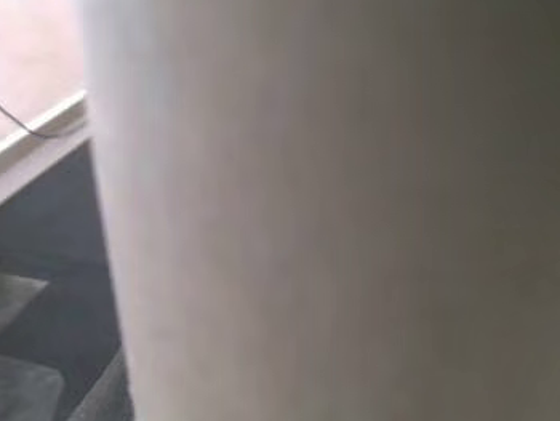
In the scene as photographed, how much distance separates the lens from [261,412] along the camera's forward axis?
0.055 meters

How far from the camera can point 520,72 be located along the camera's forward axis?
42mm

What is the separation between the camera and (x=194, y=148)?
50 mm

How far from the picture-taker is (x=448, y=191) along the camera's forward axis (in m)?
0.045

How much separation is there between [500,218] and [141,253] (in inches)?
1.18

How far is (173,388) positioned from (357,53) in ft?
0.114

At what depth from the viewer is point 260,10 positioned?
45 mm

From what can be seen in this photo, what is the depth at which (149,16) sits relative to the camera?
4.8cm

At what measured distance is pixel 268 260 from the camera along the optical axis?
0.050 metres

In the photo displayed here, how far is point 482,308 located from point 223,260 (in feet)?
0.067

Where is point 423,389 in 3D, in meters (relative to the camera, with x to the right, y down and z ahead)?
(0.011, 0.014, 0.051)

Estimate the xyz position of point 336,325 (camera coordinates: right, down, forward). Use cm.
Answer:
(0.4, 0.9, 5.1)

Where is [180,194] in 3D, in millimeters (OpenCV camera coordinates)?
(-8, -1, 52)

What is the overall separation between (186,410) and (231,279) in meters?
0.015

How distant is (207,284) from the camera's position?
0.175 feet

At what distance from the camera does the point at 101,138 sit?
2.20 inches

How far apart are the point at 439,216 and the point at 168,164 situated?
0.070 feet
